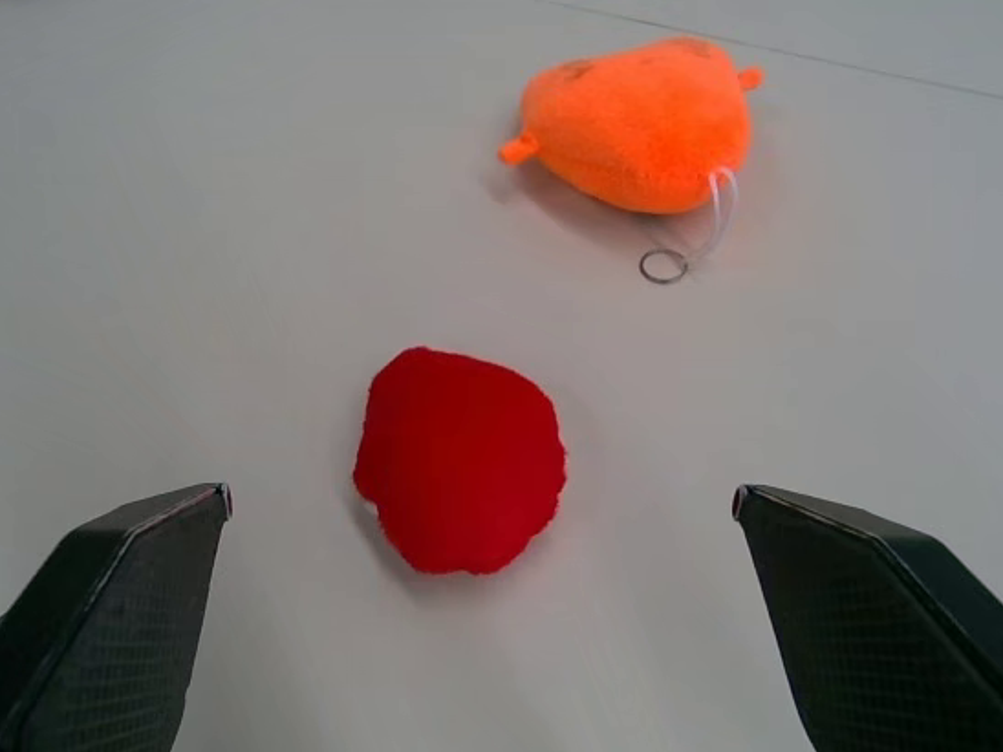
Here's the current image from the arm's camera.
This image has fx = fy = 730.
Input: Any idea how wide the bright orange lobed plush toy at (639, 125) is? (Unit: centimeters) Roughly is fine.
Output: Around 6 cm across.
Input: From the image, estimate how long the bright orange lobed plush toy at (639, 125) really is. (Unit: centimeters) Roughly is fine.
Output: Roughly 9 cm at its longest.
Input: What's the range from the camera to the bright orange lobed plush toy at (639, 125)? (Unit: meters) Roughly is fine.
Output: I'd say 0.25 m.
